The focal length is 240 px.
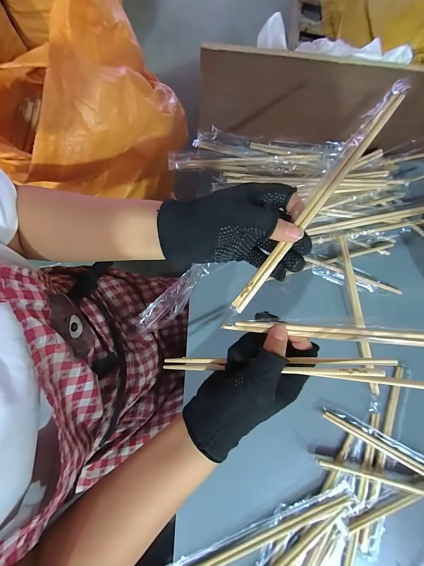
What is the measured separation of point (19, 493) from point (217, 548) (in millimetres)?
259

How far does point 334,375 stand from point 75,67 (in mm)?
480

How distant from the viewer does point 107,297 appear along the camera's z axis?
0.43 meters

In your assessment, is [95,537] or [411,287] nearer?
[95,537]

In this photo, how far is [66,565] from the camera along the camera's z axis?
0.682 feet

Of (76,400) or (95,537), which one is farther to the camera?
(76,400)

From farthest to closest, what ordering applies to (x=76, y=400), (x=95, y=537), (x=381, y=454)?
1. (x=381, y=454)
2. (x=76, y=400)
3. (x=95, y=537)

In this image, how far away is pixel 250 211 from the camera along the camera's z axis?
21.9cm

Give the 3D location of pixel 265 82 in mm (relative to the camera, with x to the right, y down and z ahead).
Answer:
(69, -258, 314)

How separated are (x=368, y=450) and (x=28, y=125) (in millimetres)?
928

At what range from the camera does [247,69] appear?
0.30 m

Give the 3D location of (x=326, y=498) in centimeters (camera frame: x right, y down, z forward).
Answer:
(14.9, 28.2, 32.0)

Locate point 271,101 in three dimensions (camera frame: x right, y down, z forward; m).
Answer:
(0.083, -0.253, 0.340)

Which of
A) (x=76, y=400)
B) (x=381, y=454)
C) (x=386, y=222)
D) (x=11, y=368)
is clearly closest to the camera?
(x=11, y=368)

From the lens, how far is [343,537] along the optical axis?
319 mm

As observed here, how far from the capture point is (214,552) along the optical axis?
31.0cm

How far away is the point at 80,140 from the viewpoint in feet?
1.21

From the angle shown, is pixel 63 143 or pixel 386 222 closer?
pixel 63 143

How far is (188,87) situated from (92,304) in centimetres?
111.8

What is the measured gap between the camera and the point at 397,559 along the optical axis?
32.9 centimetres

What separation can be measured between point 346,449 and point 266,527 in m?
0.15

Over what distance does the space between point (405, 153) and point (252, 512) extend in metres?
0.59

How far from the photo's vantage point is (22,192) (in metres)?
0.26
